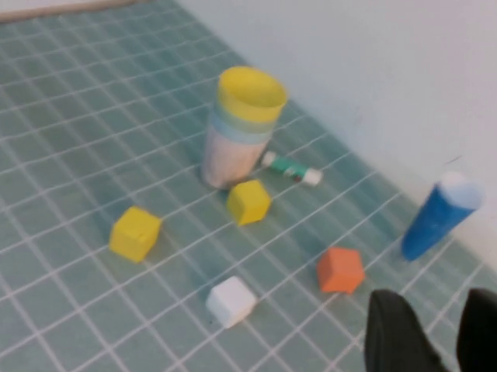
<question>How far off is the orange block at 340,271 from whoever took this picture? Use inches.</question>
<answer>19.7 in from the camera.</answer>
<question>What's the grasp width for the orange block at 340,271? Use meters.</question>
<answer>My estimate is 0.051 m.</answer>
